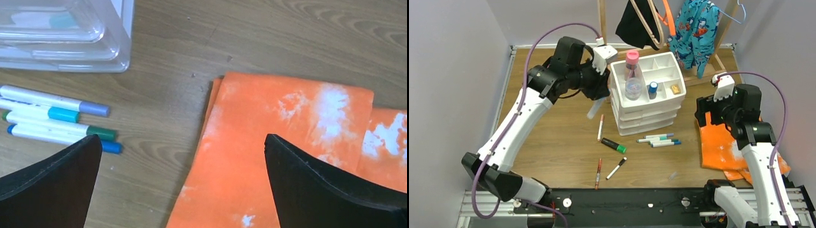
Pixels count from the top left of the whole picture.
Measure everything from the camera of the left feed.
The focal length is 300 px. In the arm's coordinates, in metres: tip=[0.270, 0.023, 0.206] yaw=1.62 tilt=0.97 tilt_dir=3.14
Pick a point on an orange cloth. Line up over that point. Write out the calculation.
Orange cloth: pixel (252, 119)
Spot straight below the gripper: (175, 135)
Offset right in the picture ≈ 0.080 m
Offset up in the picture ≈ 0.016 m
Picture right, in the arm's axes = (cos(yaw), sin(yaw)) = (cos(1.62), sin(1.62)) = (-0.049, 0.999)
Picture up, in the arm's axes = (-sin(yaw), cos(yaw)) = (-0.999, -0.049)
Move = offset right · picture right + offset up · picture up = 0.080 · (-0.049, 0.999) + 0.016 · (-0.999, -0.049) = (-0.020, 0.079) m
New position = tip + move = (0.270, 0.023) + (-0.020, 0.079) = (0.250, 0.102) m
Distance to move = √((-0.020)² + 0.079²) = 0.081 m
Lined up before moving (within 0.02 m)? 0.081 ≥ 0.02, so no
